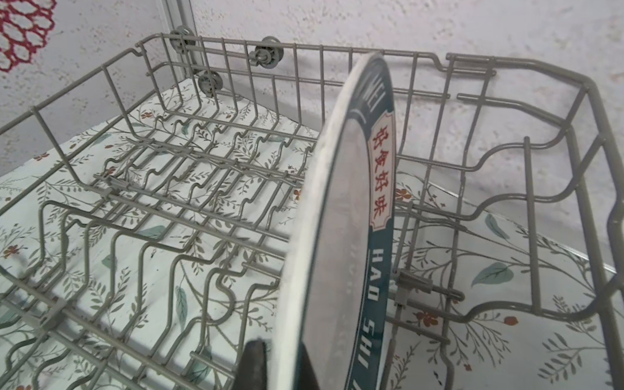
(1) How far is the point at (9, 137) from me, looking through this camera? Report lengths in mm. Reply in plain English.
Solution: The point at (9, 137) has a depth from the camera of 415 mm.
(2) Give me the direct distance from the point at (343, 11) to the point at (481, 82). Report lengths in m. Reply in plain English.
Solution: The real-world distance between the point at (343, 11) and the point at (481, 82) is approximately 0.149 m.
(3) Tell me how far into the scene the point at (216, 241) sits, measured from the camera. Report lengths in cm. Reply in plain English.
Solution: Relative to the camera, the point at (216, 241) sits at a depth of 29.5 cm.
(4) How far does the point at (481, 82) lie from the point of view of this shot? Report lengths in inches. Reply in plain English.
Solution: The camera sees the point at (481, 82) at a depth of 12.1 in.
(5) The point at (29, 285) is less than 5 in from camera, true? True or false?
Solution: false
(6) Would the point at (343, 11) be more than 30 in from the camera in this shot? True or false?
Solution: false
